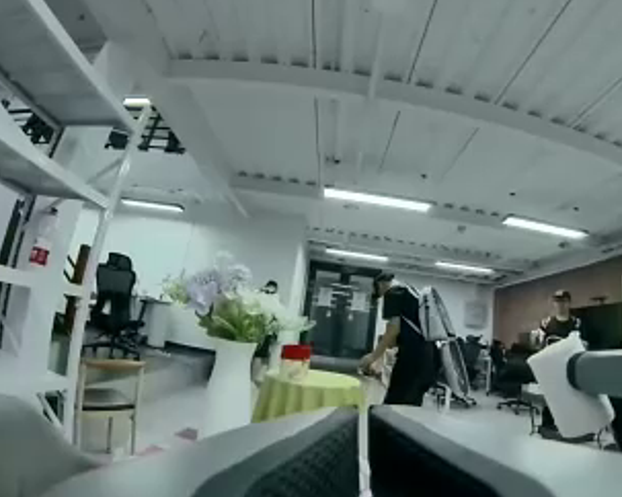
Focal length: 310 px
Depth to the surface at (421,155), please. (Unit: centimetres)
304.2 centimetres
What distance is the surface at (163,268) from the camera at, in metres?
4.684 metres
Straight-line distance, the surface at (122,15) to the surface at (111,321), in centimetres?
273.1 centimetres
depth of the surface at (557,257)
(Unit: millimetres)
3851 millimetres
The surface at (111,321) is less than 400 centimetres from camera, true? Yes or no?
Yes
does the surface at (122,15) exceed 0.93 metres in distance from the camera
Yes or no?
Yes
